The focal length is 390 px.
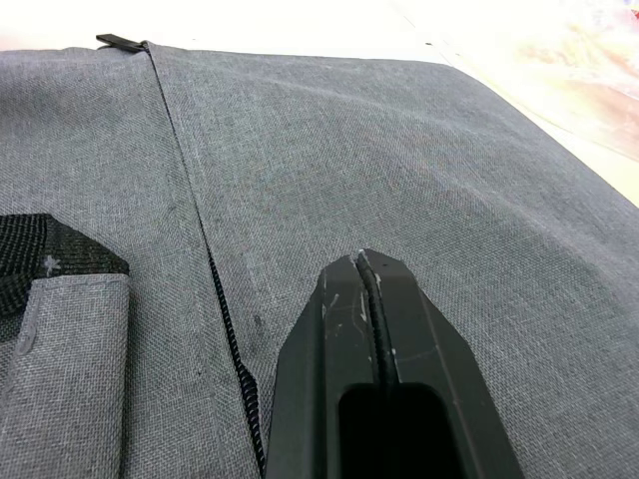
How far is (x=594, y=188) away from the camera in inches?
6.13

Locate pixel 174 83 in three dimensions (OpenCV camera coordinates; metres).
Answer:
(-0.055, -0.057, 0.146)

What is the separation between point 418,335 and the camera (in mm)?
64

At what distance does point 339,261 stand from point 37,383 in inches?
2.46

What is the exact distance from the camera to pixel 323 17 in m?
0.300

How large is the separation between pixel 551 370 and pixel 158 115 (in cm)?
14.0

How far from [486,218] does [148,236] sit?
0.098 m

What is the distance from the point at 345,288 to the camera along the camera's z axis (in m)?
0.074

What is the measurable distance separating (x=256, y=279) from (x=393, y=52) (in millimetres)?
245

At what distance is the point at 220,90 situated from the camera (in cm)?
14.6

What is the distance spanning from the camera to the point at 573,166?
166 millimetres

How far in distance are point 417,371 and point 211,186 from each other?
0.273 feet

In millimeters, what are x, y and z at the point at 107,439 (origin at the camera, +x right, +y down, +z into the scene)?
(-39, 37, 72)

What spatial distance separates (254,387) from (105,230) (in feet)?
0.204

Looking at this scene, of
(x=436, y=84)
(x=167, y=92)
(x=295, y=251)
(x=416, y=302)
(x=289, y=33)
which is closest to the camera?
(x=416, y=302)

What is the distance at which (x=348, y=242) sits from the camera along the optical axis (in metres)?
0.111

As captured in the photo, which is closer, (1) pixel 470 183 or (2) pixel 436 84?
(1) pixel 470 183

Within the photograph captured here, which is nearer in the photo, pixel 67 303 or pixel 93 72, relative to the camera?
pixel 67 303

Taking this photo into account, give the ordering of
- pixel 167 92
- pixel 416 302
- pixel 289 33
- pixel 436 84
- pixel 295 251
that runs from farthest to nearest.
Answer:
pixel 289 33 > pixel 436 84 > pixel 167 92 > pixel 295 251 > pixel 416 302

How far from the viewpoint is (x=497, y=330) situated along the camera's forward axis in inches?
3.79

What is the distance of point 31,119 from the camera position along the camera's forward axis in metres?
0.130

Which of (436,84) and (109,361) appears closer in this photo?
(109,361)

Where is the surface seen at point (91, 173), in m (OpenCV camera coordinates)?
(-0.072, -0.020, 0.122)
